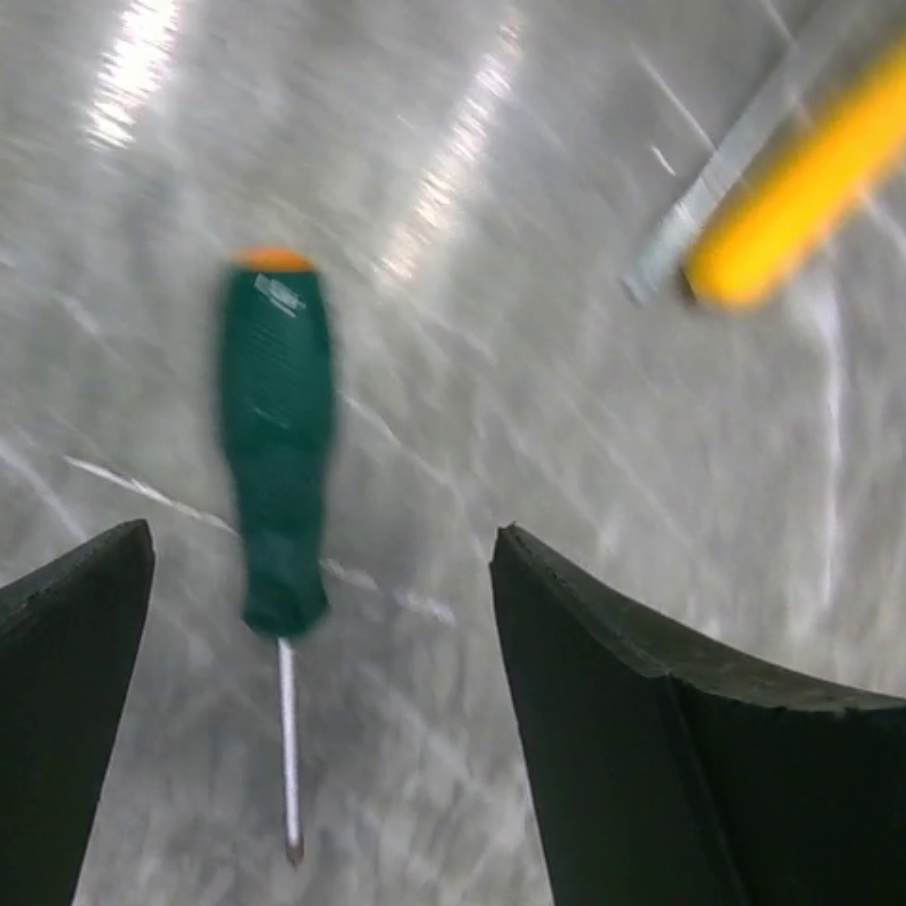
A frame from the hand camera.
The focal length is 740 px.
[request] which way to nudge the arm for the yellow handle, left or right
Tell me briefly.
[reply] I'd say right.
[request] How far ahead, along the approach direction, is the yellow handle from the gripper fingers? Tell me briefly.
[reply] About 7.6 centimetres, forward only.
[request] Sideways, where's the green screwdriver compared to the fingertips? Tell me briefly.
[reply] 1.0 centimetres left, approximately.
